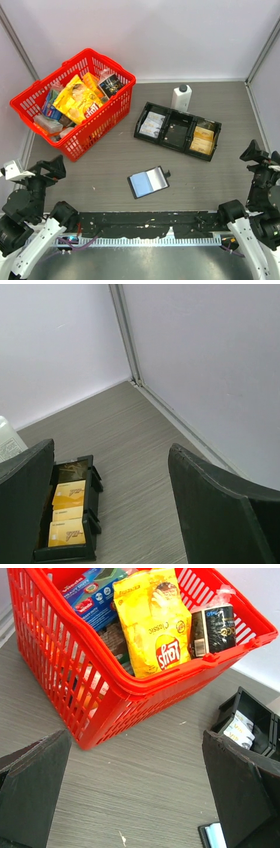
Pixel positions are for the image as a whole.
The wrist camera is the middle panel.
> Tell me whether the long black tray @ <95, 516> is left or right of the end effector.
left
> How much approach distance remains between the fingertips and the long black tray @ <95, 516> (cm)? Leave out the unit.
4.7
